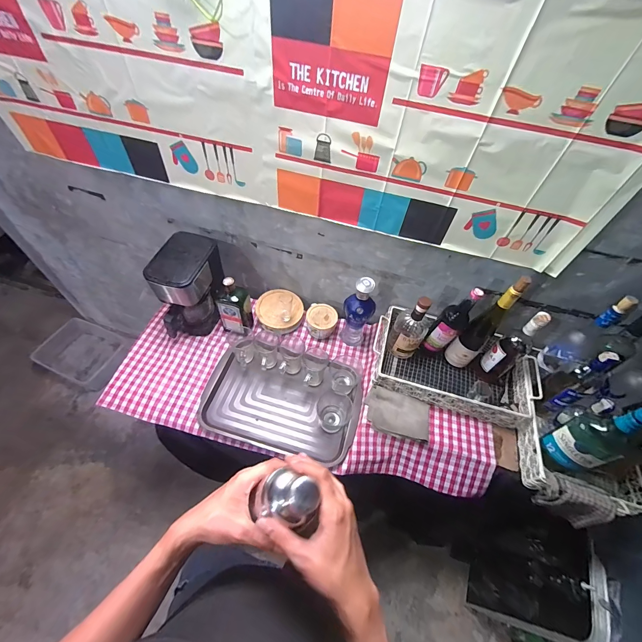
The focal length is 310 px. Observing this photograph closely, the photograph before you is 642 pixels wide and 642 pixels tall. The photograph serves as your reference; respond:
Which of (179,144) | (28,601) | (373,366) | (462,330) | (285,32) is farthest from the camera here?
(28,601)

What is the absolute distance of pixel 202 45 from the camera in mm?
573

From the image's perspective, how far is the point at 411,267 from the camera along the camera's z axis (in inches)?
32.76

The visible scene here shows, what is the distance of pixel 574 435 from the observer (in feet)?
2.272

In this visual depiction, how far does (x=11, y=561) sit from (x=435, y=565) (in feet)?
5.137

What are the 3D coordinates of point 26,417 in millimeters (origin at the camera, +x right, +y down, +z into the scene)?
(-1428, 467, 1494)

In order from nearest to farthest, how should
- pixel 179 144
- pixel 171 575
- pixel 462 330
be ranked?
1. pixel 171 575
2. pixel 179 144
3. pixel 462 330

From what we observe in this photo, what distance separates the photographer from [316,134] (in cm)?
63.9

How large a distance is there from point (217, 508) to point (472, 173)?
726 millimetres

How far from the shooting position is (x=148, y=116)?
69.6 centimetres

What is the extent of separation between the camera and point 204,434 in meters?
0.819

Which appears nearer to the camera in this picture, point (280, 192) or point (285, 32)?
point (285, 32)

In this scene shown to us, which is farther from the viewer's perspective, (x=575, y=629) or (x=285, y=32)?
(x=575, y=629)

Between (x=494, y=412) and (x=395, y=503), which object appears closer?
(x=494, y=412)

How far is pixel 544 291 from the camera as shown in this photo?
0.772 meters

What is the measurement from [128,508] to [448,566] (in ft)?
4.262

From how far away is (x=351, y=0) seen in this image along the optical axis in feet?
1.556

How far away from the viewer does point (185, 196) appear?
870 millimetres

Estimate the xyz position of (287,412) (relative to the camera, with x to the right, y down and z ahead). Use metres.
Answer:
(-0.093, 0.256, 0.868)

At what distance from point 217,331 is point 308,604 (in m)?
0.736

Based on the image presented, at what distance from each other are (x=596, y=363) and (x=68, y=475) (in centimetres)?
187.6

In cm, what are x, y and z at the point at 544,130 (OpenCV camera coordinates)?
(38.8, -33.1, 53.6)

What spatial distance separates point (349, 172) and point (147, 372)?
77.1 cm
